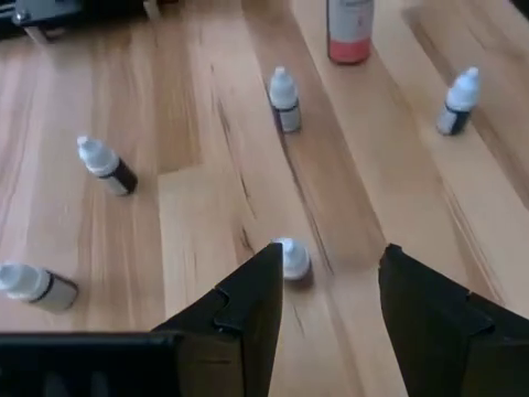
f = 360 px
Query: If columns are counted from the image's left edge, is the white cap at 295,254's column number minus the small white-capped bottle at 29,285's positive or negative?
Result: Positive
Query: To grab the small white-capped bottle at 29,285, should the operator jog the gripper to the right or left, as seen in the camera image?
Result: Left
